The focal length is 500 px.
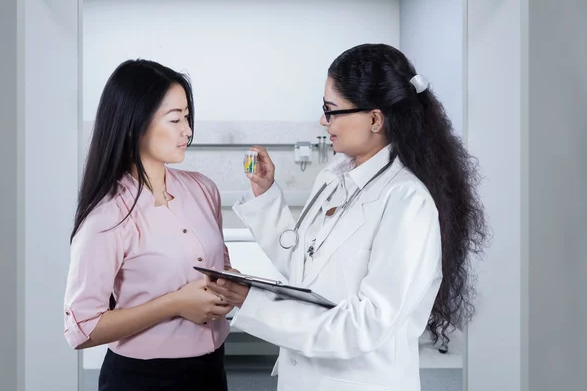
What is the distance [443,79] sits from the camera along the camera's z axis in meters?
3.91

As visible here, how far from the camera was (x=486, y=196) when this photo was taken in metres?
2.12

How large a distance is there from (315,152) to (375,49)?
3.76 m

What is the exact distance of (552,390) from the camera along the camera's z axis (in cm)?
138

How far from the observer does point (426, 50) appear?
4.26 metres

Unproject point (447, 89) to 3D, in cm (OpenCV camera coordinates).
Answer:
(117, -81, 384)

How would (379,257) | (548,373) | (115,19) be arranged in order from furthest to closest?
(115,19)
(548,373)
(379,257)

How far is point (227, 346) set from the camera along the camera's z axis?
3.38 m

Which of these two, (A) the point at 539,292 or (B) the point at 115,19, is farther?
(B) the point at 115,19

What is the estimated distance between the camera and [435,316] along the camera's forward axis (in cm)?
156

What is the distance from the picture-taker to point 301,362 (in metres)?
1.39

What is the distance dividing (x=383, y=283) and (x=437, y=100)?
58 cm

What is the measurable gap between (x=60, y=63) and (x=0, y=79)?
0.65 metres

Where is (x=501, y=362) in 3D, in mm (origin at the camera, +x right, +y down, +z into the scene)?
(837, 672, 2029)

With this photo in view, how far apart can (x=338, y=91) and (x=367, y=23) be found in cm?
397

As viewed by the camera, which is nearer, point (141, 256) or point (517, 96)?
point (141, 256)

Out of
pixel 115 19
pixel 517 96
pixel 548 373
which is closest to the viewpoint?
pixel 548 373

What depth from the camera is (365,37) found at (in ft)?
16.6

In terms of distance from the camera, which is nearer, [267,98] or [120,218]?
[120,218]

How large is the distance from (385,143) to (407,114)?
11 centimetres

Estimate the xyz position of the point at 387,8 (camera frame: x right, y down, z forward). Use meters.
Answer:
(0.94, -1.88, 5.05)

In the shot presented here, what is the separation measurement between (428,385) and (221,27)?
147 inches

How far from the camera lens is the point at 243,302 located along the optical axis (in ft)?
4.29
